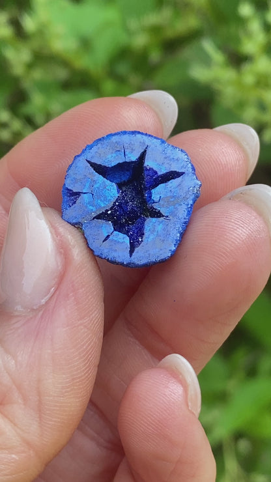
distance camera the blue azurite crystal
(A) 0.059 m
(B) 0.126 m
B
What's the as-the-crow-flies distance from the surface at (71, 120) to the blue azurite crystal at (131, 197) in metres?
0.022 m
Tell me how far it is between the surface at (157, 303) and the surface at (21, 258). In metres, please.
0.030 m
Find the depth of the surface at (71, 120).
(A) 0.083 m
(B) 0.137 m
B
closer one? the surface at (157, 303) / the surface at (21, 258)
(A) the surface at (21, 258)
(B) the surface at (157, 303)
A
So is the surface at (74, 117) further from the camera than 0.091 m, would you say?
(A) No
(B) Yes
B
